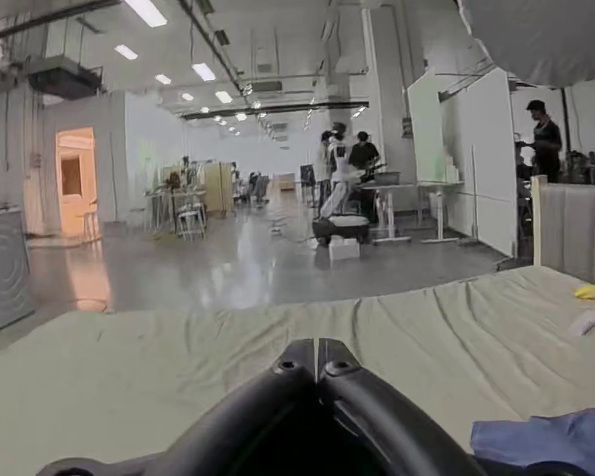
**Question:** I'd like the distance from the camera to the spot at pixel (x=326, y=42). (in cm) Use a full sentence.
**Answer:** Seen from the camera, the spot at pixel (x=326, y=42) lies at a depth of 707.8cm.

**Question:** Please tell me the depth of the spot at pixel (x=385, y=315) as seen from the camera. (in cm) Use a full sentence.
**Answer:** The estimated depth of the spot at pixel (x=385, y=315) from the camera is 106.7cm.

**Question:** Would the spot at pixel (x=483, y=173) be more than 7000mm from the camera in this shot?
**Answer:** No.

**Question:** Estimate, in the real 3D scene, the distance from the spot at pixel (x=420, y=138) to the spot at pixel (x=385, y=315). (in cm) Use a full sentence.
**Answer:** The straight-line distance between the spot at pixel (x=420, y=138) and the spot at pixel (x=385, y=315) is 397.3cm.

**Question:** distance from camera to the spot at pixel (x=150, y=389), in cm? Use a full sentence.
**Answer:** From where the picture was taken, the spot at pixel (x=150, y=389) is about 72.3cm away.

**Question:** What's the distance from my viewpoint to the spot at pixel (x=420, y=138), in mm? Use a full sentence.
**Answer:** The z-distance from the camera to the spot at pixel (x=420, y=138) is 4434mm.

